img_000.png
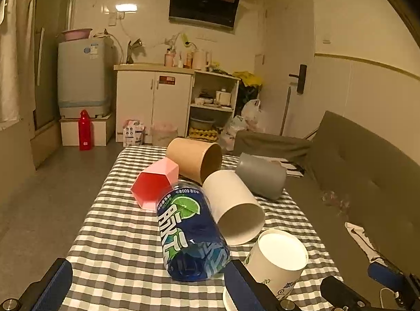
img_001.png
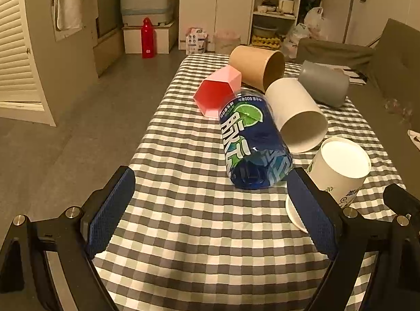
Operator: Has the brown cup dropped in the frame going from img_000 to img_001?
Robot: no
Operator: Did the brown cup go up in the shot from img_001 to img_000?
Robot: no
